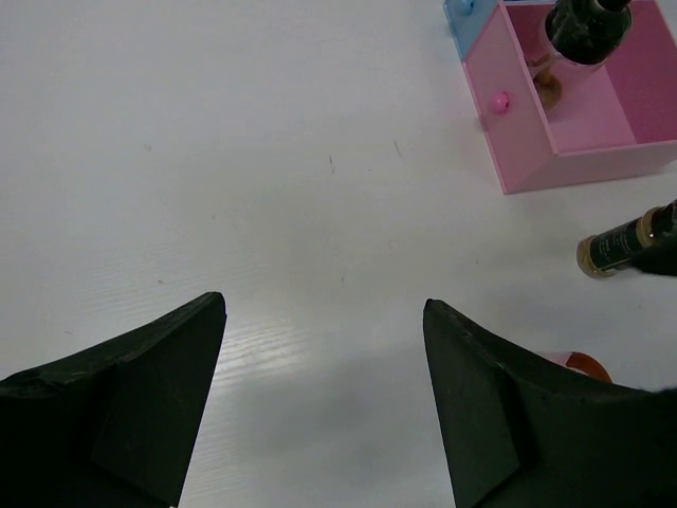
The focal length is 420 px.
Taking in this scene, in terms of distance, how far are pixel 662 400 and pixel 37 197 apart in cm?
38.8

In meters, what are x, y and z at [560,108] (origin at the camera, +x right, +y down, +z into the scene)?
(0.227, -0.153, 0.421)

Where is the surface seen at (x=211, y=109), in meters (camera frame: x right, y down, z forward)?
(-0.111, -0.129, 0.361)

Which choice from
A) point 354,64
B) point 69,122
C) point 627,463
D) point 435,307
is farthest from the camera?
point 354,64

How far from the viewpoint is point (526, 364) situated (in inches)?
3.38

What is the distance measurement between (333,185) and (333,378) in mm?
160

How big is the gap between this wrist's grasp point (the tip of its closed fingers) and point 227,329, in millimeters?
184

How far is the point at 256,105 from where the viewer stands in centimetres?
36.9

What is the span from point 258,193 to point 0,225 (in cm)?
19.3

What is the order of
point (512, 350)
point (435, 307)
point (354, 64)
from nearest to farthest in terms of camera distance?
point (512, 350) < point (435, 307) < point (354, 64)

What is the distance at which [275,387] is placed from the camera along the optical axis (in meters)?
0.306

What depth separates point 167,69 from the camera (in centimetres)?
36.6

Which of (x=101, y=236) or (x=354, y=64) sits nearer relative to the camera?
(x=101, y=236)

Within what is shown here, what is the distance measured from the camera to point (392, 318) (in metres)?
0.335

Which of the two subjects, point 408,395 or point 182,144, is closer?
point 408,395

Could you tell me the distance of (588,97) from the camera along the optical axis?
42.9 centimetres

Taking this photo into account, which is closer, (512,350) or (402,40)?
(512,350)

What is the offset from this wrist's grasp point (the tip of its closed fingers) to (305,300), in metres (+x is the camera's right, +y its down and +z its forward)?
(-0.020, 0.017, 0.179)

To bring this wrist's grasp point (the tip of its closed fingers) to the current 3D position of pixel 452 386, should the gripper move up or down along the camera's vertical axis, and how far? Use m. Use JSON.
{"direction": "down", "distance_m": 0.018}

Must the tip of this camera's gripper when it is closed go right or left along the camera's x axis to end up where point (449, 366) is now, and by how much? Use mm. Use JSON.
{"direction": "right", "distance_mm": 37}

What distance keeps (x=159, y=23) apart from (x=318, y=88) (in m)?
0.158

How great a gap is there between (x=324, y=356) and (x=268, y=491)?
0.329 feet

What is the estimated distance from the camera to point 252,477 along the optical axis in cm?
28.8

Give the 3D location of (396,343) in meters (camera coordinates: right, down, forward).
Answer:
(0.046, 0.068, 0.330)

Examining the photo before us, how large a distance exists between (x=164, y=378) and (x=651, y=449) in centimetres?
9.4

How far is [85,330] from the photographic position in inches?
11.68

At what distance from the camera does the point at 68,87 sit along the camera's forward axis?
347mm
